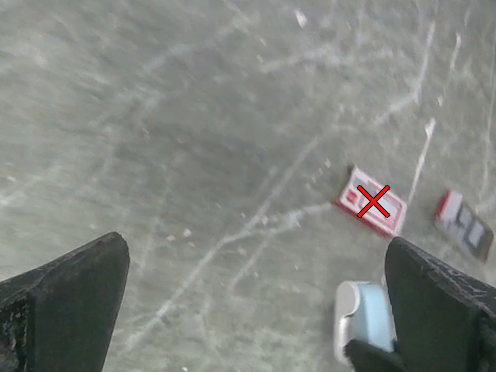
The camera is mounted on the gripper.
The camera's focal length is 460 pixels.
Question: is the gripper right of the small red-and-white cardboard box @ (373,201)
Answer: No

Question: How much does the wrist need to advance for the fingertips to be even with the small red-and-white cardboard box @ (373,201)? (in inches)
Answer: 6.8 inches

